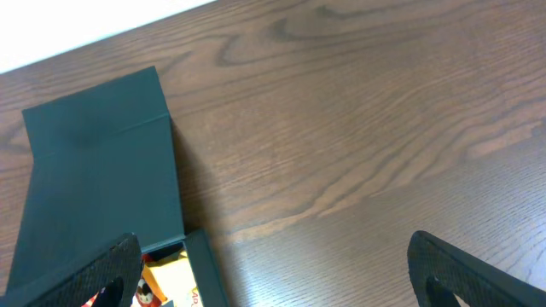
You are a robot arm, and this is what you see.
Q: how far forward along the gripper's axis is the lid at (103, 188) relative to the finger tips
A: around 8.7 in
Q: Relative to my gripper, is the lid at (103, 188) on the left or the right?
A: left
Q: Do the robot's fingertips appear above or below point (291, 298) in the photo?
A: above
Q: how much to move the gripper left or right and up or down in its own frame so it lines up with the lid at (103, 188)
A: left by 8.3 in and down by 4.5 in
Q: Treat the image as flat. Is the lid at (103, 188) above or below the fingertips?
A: above
